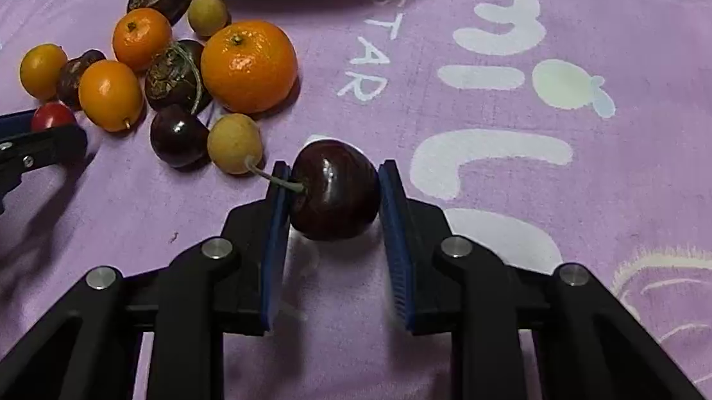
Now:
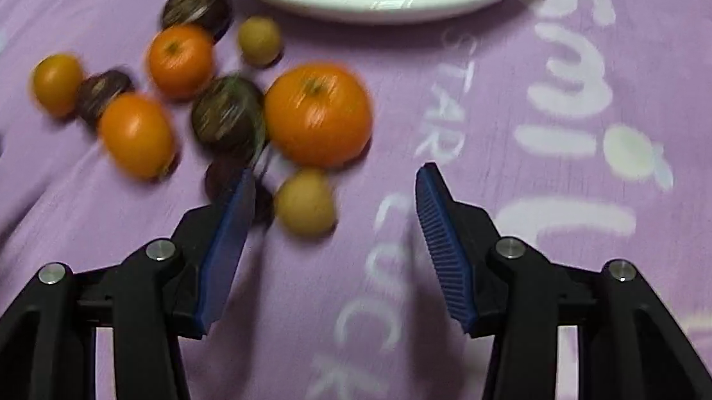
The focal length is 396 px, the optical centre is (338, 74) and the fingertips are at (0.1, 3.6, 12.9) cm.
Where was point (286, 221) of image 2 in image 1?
[214, 159]
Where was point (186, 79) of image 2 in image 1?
[144, 51]
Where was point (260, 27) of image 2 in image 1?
[205, 1]
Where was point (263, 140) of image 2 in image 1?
[201, 92]
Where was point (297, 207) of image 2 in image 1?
[219, 144]
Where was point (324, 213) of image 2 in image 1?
[245, 150]
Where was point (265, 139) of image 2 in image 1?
[203, 91]
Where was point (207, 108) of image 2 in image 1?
[157, 70]
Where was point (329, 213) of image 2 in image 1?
[253, 151]
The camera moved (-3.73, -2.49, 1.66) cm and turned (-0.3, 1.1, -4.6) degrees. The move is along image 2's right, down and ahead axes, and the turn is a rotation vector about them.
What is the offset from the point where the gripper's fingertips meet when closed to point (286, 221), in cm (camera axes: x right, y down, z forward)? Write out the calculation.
Same point in image 1: (214, 159)
Lens distortion: small
With the camera's turn undone = (214, 159) rotated by (0.3, -1.1, 4.6) degrees = (199, 147)
Shift in x = 199 − 286 = -87 px
Pixels from centre = 199 − 338 = -139 px
Depth = (focal length × move right − pixels from centre × move ahead) ÷ shift = (396 × (-3.73) − (-139) × 1.66) ÷ (-87) = (-1477.08 − (-230.74)) ÷ (-87) = -1246.34 ÷ (-87) = 14.3 cm
Right of the camera ≈ -2.0 cm
Down from the camera ≈ 5.7 cm
From the fingertips = (right, down, depth) − fingertips = (-2.0, 5.7, 14.3) − (0.1, 3.6, 12.9) = (-2.1, 2.1, 1.4) cm
Between the fingers? no
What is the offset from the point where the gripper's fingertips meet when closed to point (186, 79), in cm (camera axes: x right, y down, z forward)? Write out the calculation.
Same point in image 1: (144, 51)
Lens distortion: too large to triangulate
Depth ≈ 18.2 cm
Right of the camera ≈ -7.4 cm
Down from the camera ≈ 0.3 cm
From the fingertips = (right, down, depth) − fingertips = (-7.4, 0.3, 18.2) − (0.1, 3.6, 12.9) = (-7.5, -3.3, 5.3) cm
Between the fingers? no
